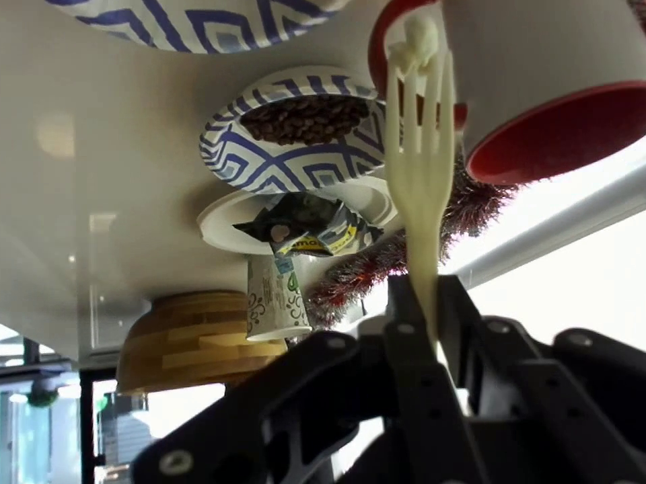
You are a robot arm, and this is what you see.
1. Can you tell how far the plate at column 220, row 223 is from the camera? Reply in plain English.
The plate at column 220, row 223 is at a depth of 50.5cm.
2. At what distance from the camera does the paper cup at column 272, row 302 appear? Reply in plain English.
Seen from the camera, the paper cup at column 272, row 302 lies at a depth of 63.6cm.
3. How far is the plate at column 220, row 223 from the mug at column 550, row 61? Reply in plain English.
The distance from the plate at column 220, row 223 to the mug at column 550, row 61 is 37.2cm.
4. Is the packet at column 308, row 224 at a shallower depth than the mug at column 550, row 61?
no
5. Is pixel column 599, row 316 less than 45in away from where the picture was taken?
yes
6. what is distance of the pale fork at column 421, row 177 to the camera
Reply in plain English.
From where the picture was taken, the pale fork at column 421, row 177 is about 17.3cm away.
